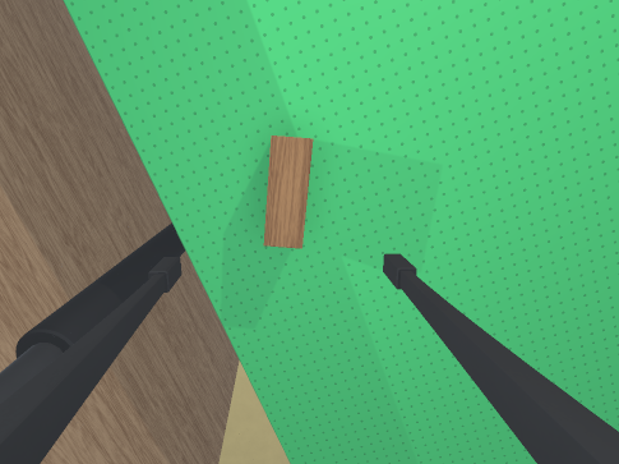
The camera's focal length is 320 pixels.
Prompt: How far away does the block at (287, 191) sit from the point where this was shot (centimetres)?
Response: 33.1

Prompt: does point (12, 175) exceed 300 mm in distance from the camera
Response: Yes.

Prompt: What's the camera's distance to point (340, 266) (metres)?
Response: 0.427

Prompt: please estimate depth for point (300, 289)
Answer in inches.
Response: 17.0

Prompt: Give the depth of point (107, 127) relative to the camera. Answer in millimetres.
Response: 983

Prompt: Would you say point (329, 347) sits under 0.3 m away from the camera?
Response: No.

